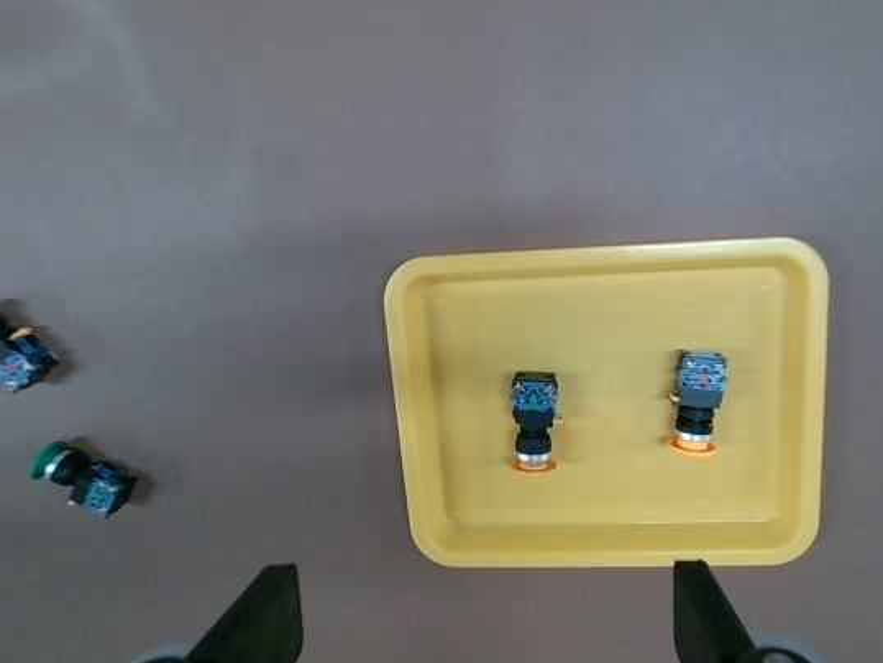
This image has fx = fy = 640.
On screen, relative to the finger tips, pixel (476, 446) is higher.
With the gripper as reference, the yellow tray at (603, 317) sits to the right.
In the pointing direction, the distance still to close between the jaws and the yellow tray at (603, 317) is 35 cm.
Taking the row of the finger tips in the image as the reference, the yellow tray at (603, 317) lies above it.
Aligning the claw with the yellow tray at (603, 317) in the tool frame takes 7 cm right and 4 cm up.
